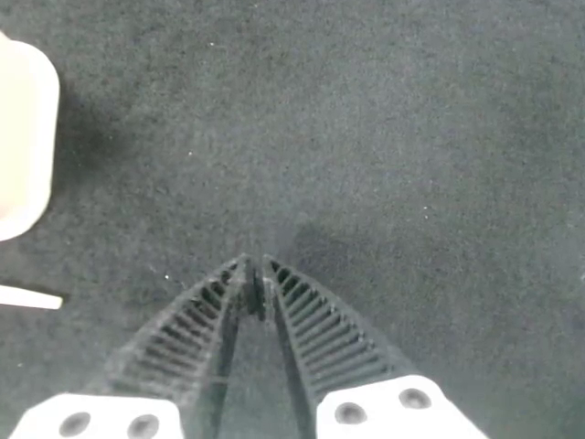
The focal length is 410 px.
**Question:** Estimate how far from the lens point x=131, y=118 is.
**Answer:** 0.148 m

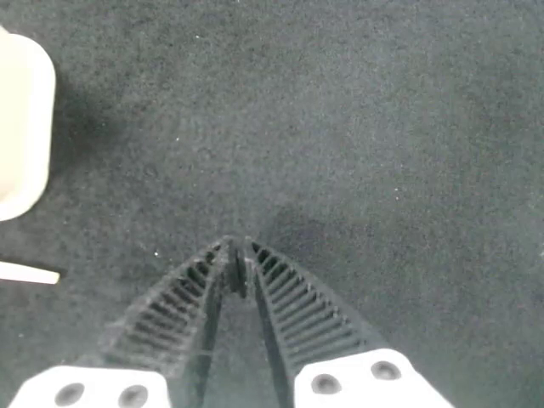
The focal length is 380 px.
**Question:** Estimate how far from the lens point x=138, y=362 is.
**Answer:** 0.080 m

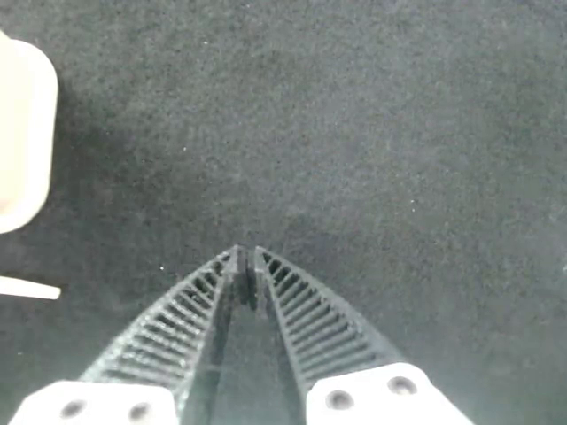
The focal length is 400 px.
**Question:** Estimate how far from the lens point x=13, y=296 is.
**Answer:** 0.139 m

